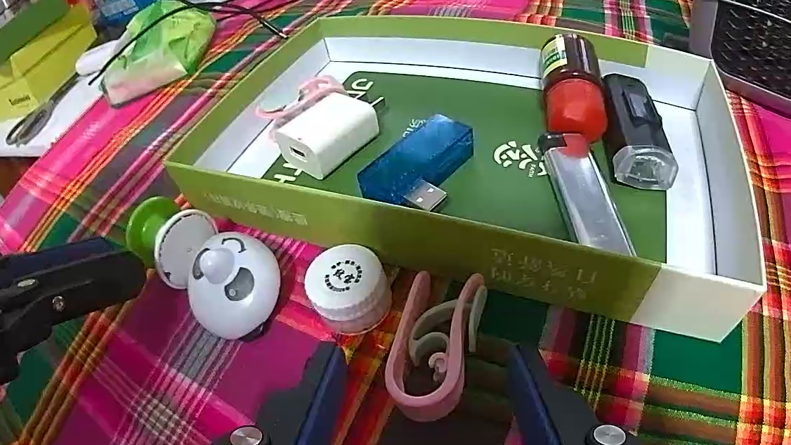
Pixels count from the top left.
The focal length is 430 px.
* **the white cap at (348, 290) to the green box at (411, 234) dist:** 2.7 cm
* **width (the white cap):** 2.6 cm
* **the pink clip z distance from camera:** 12.2 cm
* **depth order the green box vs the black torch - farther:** the black torch
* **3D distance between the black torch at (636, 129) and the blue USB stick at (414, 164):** 9.7 cm
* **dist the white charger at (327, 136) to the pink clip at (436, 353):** 11.2 cm
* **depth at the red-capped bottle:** 17.6 cm
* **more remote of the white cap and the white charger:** the white charger
